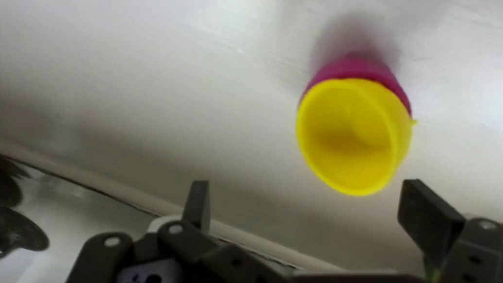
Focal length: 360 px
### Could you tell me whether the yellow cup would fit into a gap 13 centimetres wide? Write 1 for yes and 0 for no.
1

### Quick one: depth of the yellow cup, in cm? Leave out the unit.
18.0

